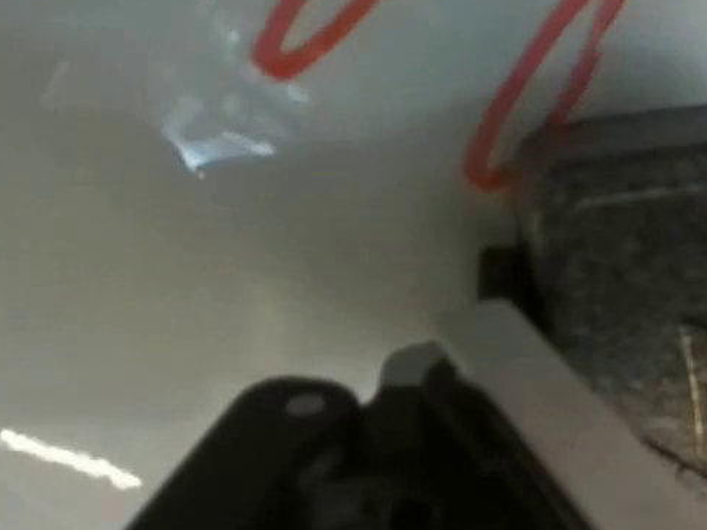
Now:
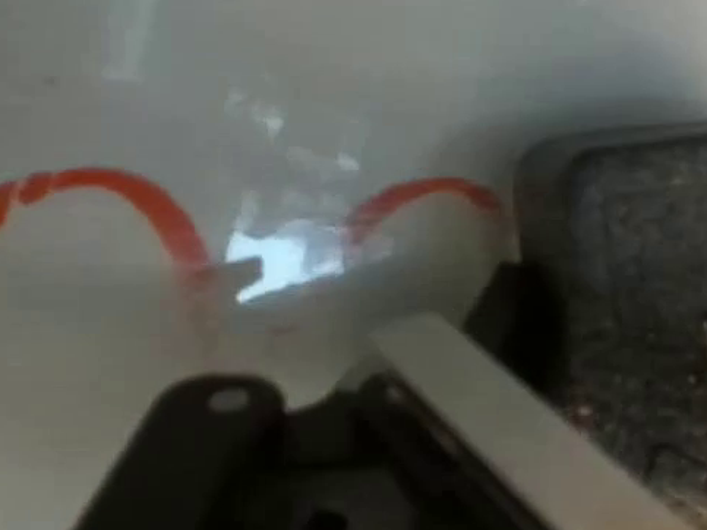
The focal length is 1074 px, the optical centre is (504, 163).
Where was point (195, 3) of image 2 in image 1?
out of view
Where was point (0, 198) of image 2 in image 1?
out of view
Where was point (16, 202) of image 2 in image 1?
out of view
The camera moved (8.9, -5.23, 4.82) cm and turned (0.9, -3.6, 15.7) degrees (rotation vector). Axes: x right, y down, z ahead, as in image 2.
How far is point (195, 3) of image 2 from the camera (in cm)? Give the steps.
Match in image 1: out of view, so can't triangulate
Estimated depth ≈ 13.8 cm
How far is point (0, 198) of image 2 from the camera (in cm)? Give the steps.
Match in image 1: out of view, so can't triangulate
Estimated depth ≈ 12.9 cm
